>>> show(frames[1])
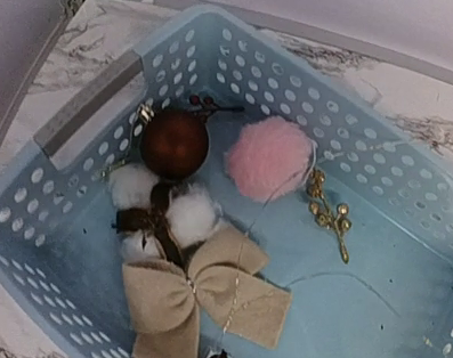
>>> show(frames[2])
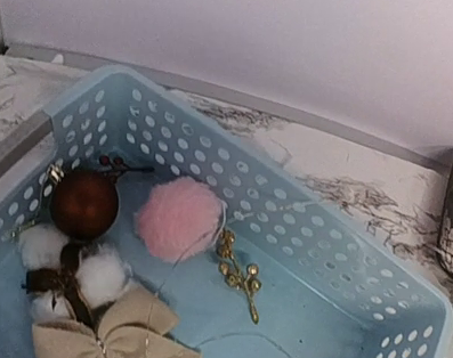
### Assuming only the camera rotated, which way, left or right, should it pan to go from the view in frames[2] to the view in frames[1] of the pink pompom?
left

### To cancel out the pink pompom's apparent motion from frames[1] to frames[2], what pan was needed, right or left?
left

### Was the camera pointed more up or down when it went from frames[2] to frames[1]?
down

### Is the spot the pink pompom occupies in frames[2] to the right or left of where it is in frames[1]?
left

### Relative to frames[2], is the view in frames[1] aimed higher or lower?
lower

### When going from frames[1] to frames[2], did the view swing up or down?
up

